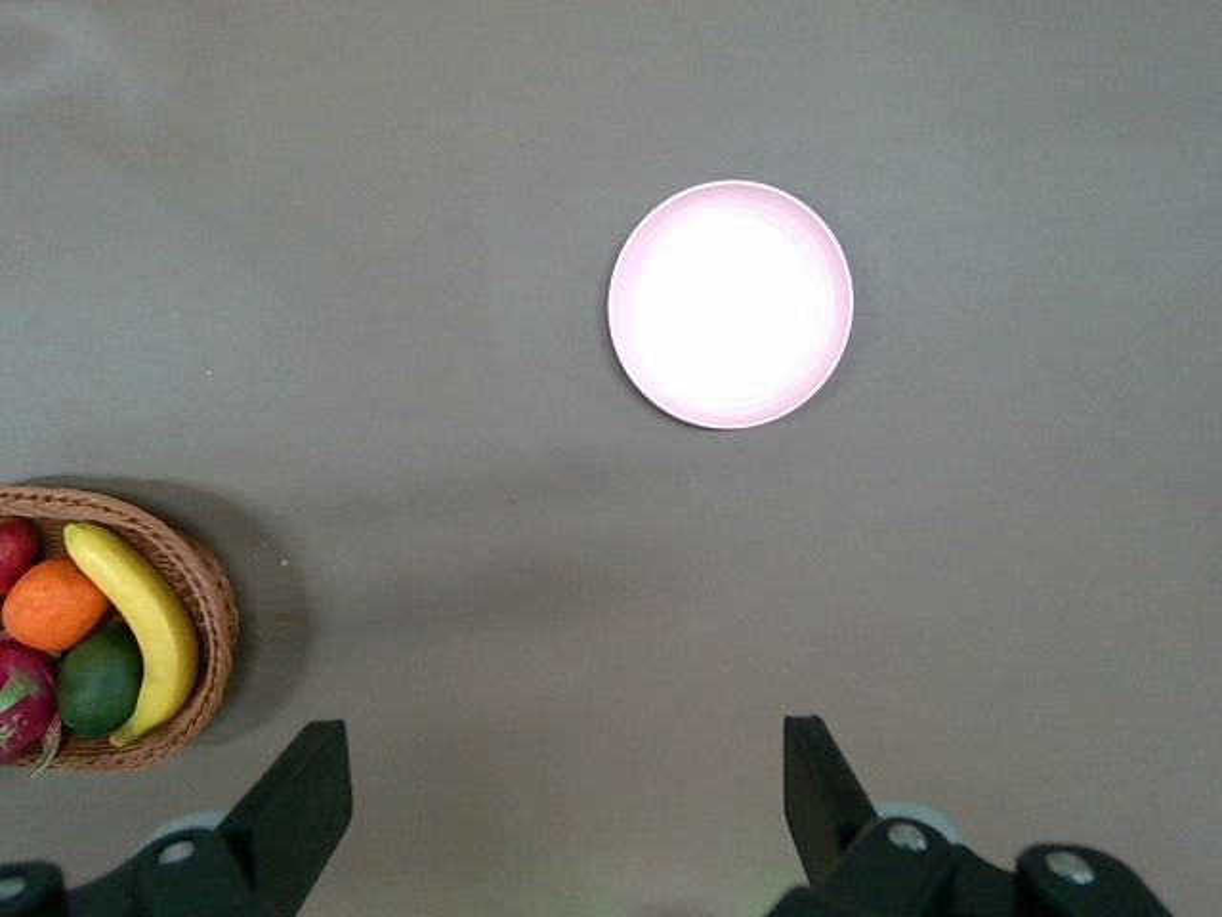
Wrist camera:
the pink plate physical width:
7.7 inches
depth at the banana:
24.1 inches
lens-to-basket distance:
23.3 inches
